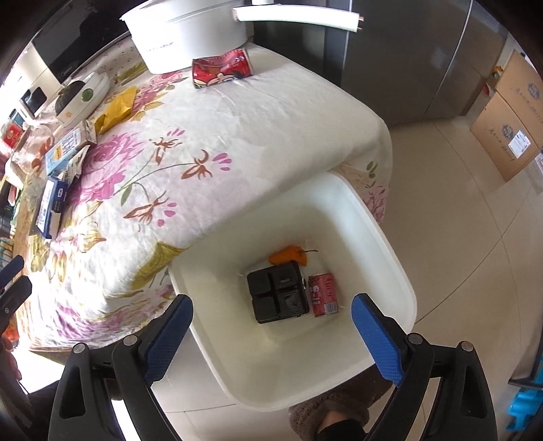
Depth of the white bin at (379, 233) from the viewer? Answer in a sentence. It's about 0.201 meters away.
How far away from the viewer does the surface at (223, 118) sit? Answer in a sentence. It's 0.205 meters away.
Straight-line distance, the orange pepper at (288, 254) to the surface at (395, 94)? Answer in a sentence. I'd say 0.499 meters.
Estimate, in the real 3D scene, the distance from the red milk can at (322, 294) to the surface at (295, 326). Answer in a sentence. It comes to 0.088 meters.
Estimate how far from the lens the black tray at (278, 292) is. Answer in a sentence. The depth is 0.406 meters.
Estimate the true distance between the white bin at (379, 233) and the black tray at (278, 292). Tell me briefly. Roughly 0.255 meters.
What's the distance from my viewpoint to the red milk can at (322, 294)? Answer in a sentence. The camera is 0.395 meters from the red milk can at (322, 294).
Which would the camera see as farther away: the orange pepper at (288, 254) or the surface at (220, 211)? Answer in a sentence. The orange pepper at (288, 254) lies farther out.
